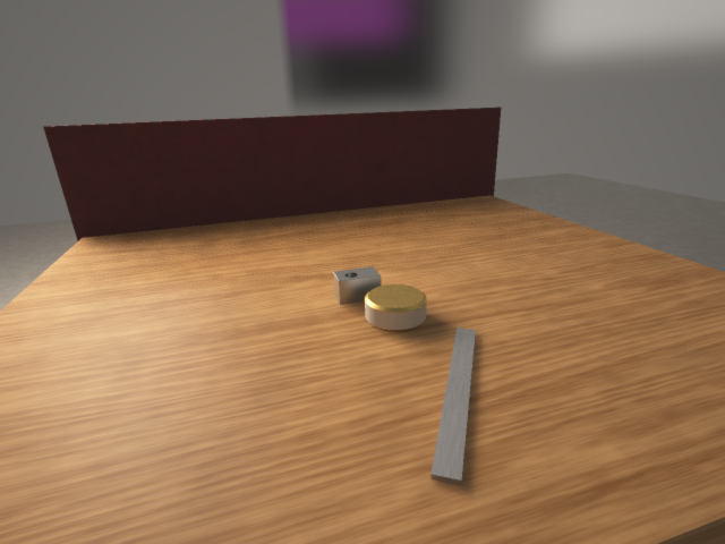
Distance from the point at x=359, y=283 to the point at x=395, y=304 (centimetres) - 9.5 centimetres
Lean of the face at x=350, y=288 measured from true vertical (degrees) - 0 degrees
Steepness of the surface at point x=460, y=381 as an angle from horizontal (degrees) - 0 degrees
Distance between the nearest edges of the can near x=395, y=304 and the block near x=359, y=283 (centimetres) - 2.3 centimetres
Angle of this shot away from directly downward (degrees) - 68 degrees
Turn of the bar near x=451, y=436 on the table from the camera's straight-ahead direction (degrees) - 17 degrees
